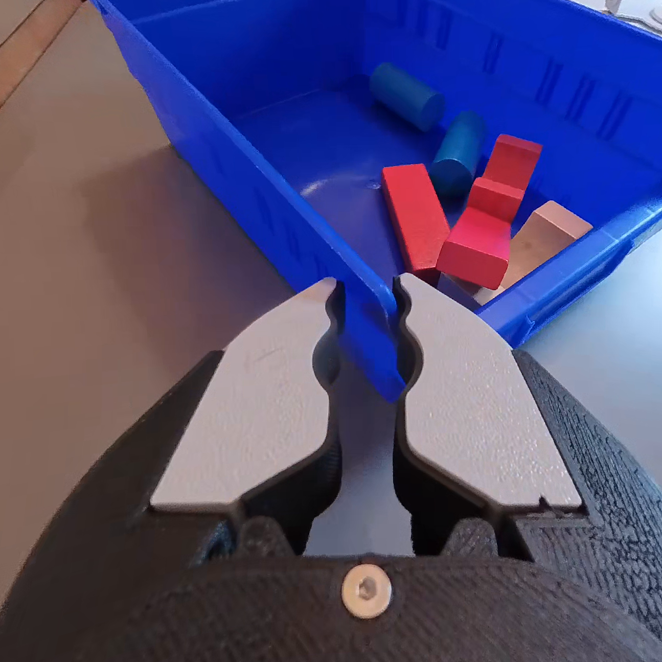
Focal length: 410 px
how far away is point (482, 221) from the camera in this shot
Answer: The camera is 22.0 centimeters from point (482, 221).
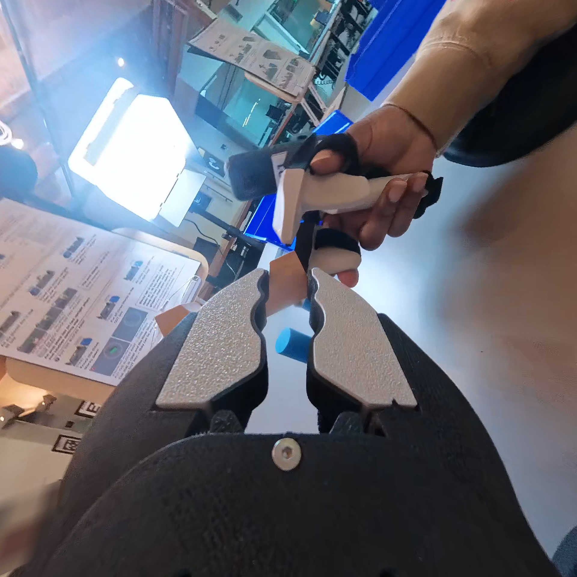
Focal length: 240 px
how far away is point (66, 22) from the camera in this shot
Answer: The camera is 276.1 centimeters from point (66, 22).
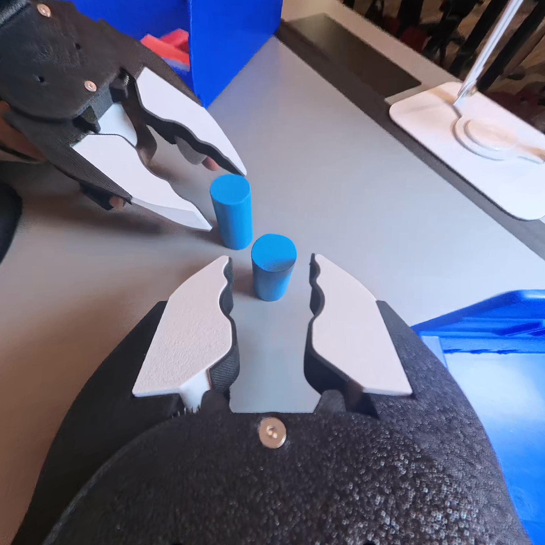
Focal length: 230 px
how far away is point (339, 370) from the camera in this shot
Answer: The camera is 6.6 centimeters from point (339, 370).
